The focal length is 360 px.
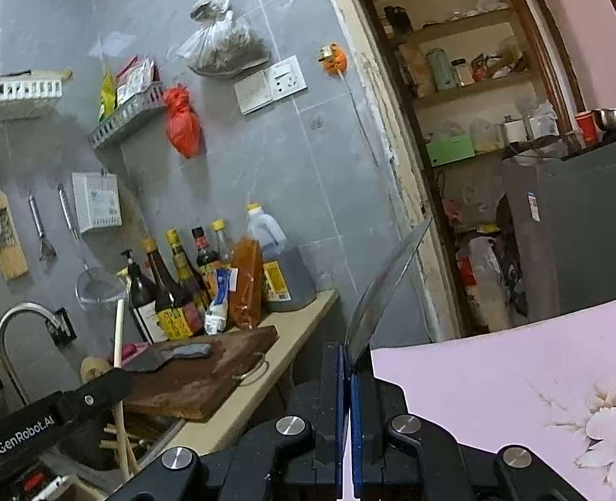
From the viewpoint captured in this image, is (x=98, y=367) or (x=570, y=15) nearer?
(x=98, y=367)

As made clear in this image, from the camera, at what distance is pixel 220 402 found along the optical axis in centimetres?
49.3

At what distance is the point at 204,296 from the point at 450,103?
1676 millimetres

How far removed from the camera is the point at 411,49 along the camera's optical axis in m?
1.73

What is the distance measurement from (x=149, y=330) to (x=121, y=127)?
53.1 centimetres

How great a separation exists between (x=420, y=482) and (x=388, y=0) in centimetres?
229.9

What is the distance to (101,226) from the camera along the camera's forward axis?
817 mm

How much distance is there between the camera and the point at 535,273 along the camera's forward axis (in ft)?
3.95

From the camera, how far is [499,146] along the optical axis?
165.8cm

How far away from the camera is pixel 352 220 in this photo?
31.31 inches

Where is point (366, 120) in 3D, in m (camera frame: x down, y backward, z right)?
(-0.275, -0.726, 0.120)

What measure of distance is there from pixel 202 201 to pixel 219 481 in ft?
2.98

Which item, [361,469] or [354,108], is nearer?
[361,469]

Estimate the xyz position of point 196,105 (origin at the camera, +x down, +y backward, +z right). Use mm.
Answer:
(-369, -848, -288)

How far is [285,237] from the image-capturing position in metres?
0.78

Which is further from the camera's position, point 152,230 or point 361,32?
point 152,230

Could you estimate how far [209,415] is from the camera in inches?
18.09
